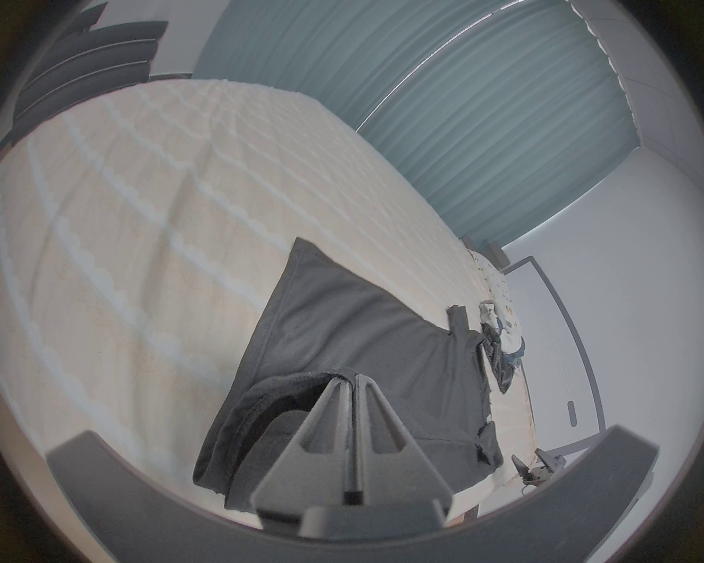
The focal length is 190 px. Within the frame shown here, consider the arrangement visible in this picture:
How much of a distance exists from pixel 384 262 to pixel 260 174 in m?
0.264

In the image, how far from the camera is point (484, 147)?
1.051 metres

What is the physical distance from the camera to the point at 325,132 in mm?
577

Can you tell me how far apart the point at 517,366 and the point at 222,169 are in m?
1.251

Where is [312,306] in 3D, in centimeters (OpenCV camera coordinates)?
(-4.1, 2.7, 20.0)

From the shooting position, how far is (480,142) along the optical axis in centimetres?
103.7

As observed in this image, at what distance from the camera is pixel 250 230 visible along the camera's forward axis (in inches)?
7.81

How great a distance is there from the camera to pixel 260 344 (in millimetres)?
150

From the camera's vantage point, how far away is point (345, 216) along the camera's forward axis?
1.152 ft

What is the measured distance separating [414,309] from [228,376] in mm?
319

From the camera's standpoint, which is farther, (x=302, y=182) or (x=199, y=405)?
(x=302, y=182)

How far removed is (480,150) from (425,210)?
2.731 ft

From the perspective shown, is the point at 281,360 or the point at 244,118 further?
the point at 244,118

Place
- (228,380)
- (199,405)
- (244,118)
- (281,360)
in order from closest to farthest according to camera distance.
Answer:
(199,405) < (228,380) < (281,360) < (244,118)

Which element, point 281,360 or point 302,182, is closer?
point 281,360

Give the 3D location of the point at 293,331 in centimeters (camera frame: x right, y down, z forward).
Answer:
(-5.5, 4.8, 17.5)

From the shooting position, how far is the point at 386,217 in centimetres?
49.0

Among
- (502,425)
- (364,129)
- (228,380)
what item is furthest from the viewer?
(364,129)

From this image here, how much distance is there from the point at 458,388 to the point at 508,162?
5.587 ft

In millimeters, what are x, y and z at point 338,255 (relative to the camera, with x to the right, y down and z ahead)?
(-18, -39, 282)

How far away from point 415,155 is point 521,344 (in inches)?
54.56

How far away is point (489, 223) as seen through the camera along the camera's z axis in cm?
150.8

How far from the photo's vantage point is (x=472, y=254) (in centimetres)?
135.6
